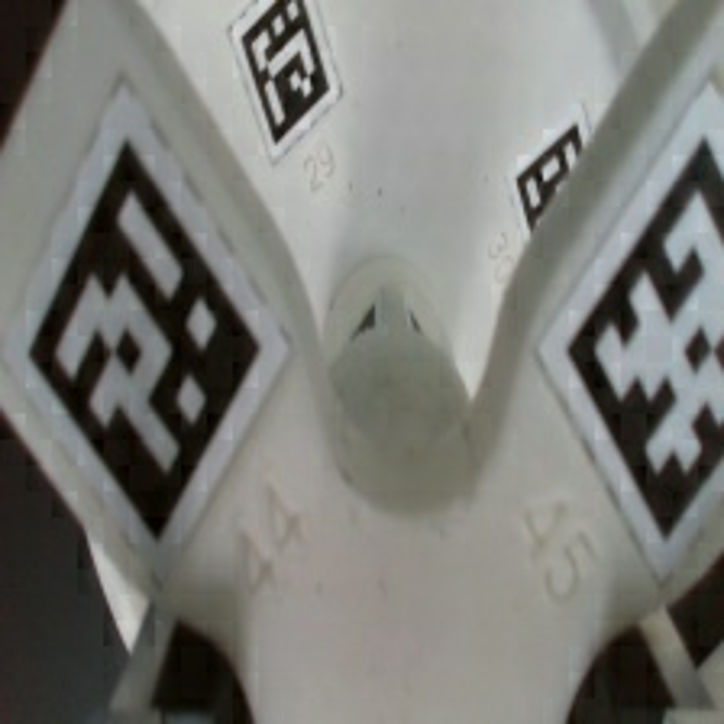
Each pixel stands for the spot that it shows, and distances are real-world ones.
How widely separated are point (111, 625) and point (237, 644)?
0.162 m

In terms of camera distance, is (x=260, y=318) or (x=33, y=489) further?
(x=33, y=489)

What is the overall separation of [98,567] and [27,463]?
3.2cm

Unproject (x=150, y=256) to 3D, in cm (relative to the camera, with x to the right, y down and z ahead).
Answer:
(-1.9, -0.5, 4.6)

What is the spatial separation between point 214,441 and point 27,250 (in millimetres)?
19

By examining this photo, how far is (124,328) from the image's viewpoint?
47 millimetres

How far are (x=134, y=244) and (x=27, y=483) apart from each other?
172mm

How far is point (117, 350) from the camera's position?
4.7 cm

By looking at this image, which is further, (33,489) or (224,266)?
(33,489)

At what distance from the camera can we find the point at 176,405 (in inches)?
1.93

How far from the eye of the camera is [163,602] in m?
0.053

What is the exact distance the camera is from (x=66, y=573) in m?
0.187

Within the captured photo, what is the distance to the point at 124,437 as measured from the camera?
0.049m

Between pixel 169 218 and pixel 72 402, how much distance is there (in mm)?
14

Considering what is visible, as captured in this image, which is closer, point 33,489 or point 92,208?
point 92,208

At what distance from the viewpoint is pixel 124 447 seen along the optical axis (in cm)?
4.9

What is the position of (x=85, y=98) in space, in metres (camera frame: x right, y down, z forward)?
(-0.024, -0.012, 0.043)

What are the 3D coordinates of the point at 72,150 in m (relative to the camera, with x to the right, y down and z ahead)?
(-0.025, -0.010, 0.044)

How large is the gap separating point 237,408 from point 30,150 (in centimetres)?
2.1

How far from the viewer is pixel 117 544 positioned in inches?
2.03

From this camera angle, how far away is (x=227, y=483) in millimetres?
51
